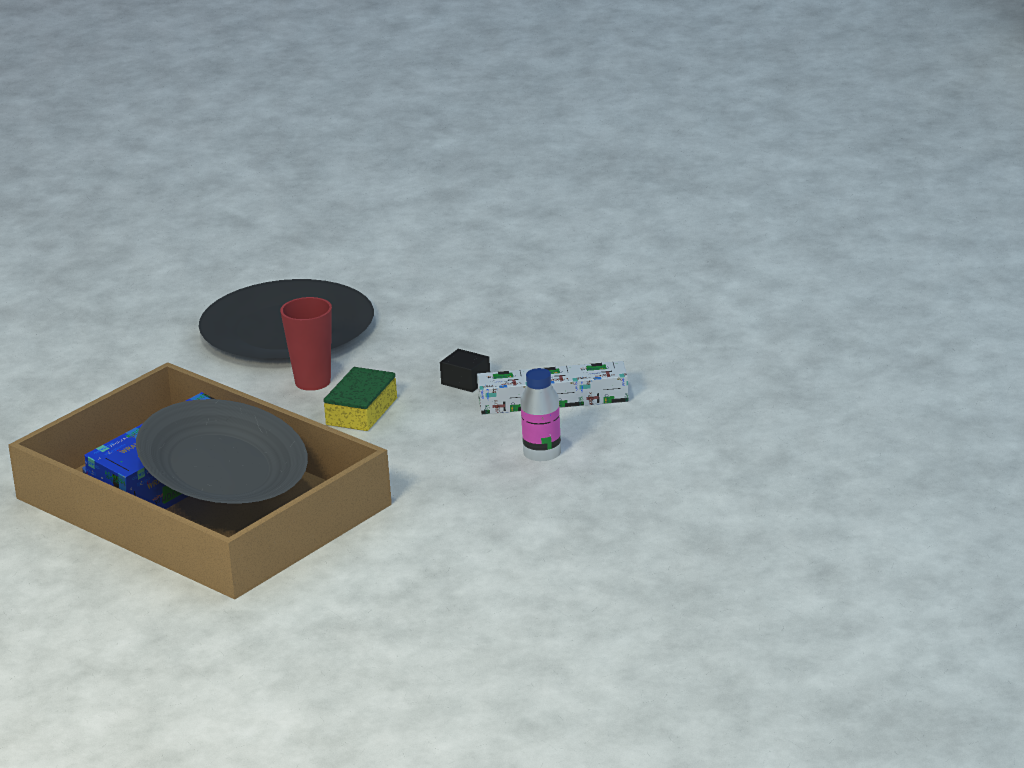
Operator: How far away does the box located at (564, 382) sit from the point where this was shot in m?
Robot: 3.52
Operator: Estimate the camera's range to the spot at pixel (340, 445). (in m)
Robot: 3.35
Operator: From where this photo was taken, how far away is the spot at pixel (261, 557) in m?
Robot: 3.19
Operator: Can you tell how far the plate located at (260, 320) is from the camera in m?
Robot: 3.78
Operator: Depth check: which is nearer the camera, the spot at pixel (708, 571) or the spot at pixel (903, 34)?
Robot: spot at pixel (708, 571)
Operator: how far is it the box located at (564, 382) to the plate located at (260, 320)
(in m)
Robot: 0.49
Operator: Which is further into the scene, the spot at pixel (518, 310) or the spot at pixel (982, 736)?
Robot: spot at pixel (518, 310)
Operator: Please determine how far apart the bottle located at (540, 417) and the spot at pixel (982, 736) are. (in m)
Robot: 0.75
